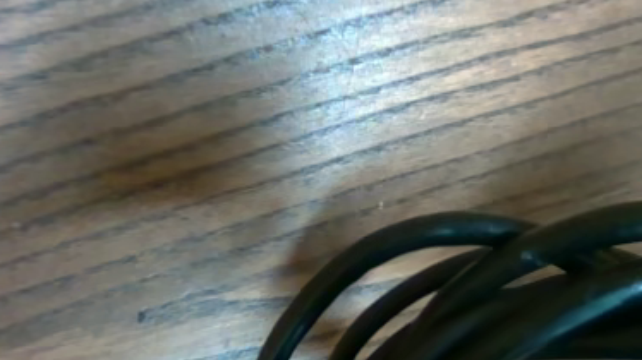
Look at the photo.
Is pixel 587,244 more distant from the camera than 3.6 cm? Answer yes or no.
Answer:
yes
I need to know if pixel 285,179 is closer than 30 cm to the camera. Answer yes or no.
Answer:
yes
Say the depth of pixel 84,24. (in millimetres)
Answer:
124 mm
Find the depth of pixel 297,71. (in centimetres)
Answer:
13.3 cm
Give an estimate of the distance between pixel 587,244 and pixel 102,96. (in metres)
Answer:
0.102 m
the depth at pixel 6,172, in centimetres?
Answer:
12.6 cm
